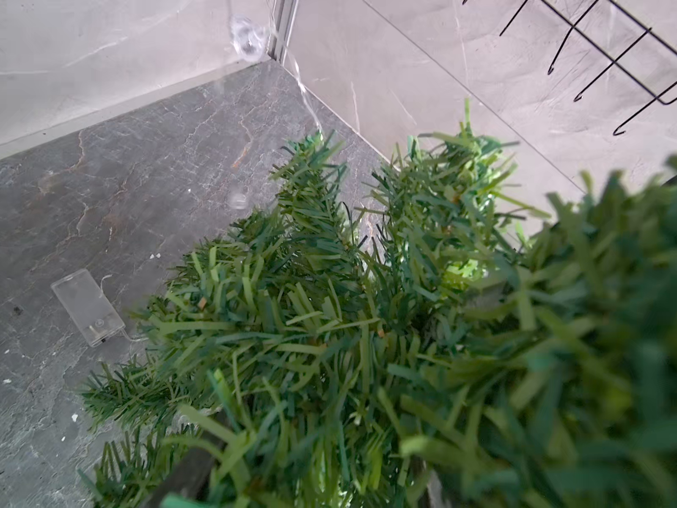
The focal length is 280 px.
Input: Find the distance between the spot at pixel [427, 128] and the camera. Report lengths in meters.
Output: 0.618
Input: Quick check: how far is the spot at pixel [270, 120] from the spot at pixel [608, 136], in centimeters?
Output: 59.5
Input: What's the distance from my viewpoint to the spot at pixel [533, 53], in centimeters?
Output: 45.9
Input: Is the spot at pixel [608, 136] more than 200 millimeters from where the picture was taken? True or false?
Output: true
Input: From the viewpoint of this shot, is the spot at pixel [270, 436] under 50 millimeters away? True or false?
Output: false
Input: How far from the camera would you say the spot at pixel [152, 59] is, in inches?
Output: 17.8
